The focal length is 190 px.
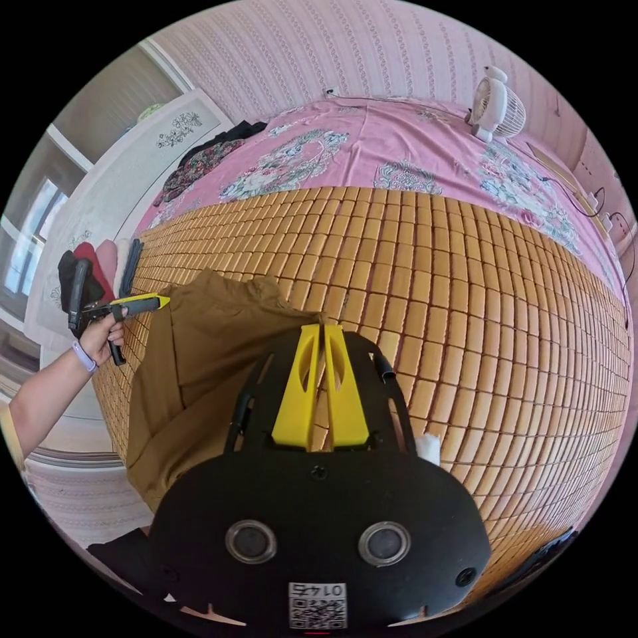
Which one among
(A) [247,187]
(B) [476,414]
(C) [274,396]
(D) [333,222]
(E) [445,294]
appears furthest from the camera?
(A) [247,187]

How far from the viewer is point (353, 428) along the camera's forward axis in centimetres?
6.0

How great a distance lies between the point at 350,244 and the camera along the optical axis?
0.832 feet

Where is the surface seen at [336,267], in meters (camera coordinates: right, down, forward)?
(0.021, -0.080, 0.249)

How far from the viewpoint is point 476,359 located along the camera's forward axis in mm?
170

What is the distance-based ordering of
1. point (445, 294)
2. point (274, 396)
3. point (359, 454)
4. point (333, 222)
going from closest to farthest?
point (359, 454), point (274, 396), point (445, 294), point (333, 222)

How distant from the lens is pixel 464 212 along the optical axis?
220 millimetres

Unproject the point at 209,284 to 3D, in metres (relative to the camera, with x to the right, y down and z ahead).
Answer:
(-0.214, -0.079, 0.312)

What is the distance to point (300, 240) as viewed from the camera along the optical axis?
281mm

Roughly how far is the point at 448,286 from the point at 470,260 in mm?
60

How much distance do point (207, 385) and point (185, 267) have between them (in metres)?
0.298

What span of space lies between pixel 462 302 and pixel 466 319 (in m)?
0.023

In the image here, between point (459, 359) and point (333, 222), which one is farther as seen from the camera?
point (333, 222)

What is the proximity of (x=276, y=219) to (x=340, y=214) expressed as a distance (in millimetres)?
125

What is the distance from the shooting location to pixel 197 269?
1.134 ft

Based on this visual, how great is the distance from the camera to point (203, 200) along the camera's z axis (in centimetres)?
46.7

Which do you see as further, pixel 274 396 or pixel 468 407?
pixel 468 407

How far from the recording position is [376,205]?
10.41 inches

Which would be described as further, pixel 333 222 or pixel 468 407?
pixel 333 222

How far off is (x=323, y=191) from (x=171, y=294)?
0.393 meters

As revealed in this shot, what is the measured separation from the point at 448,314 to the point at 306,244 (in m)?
0.224

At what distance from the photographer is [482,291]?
18.5cm

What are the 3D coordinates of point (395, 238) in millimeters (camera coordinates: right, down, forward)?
(105, -125, 238)
